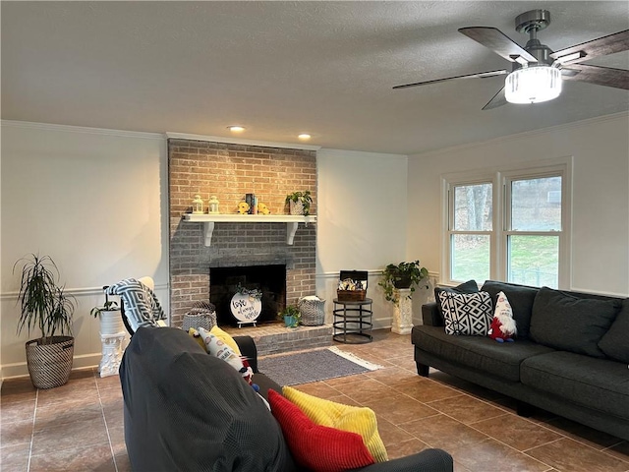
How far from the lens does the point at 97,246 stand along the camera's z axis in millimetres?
4680

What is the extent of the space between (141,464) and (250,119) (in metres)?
2.93

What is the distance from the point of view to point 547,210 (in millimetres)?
4801

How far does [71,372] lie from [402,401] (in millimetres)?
3106

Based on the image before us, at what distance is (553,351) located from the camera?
11.6 feet

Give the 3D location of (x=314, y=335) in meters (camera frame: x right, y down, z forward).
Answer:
(0.01, 1.14, 5.40)

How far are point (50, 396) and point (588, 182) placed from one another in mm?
5094

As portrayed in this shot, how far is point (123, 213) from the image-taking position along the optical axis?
4.79 m

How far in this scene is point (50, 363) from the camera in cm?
406

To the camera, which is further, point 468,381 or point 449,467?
point 468,381

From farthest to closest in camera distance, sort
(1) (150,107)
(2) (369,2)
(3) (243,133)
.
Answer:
(3) (243,133), (1) (150,107), (2) (369,2)

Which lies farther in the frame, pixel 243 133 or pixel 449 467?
pixel 243 133

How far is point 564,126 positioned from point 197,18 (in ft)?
12.4

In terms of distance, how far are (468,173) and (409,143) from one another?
2.68ft

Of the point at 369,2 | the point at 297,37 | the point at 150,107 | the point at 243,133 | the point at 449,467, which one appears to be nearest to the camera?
the point at 449,467

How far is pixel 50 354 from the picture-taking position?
406 cm

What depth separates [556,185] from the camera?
472 cm

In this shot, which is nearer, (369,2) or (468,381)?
(369,2)

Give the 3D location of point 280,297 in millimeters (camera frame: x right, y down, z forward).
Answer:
(-413, 748, 5746)

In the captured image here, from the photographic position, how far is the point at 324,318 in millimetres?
5836

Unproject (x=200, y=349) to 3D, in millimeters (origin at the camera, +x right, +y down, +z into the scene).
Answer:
(-502, 502, 2090)

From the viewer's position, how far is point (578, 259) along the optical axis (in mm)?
4473

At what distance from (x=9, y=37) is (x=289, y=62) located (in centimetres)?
143
